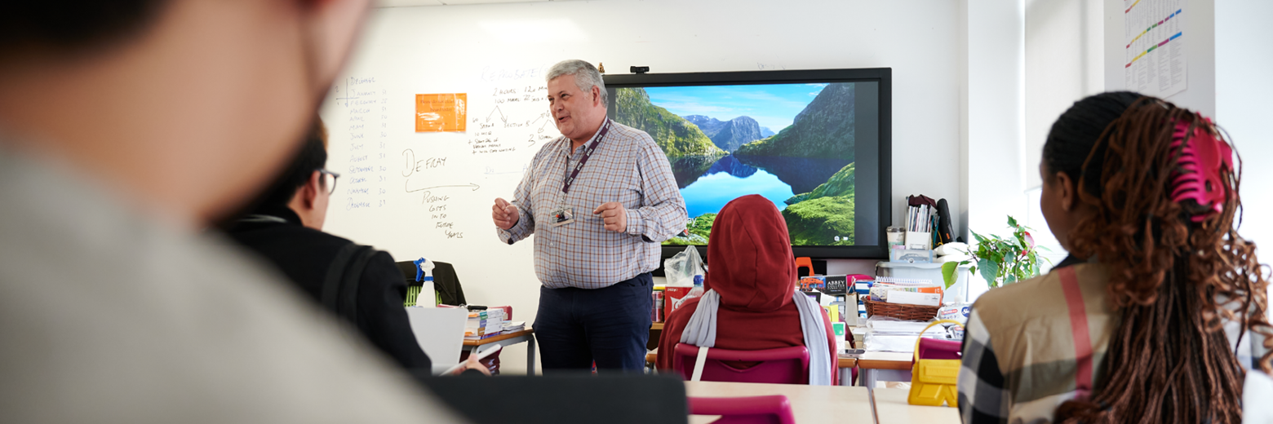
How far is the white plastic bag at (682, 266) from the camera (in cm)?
319.5
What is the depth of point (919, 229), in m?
3.475
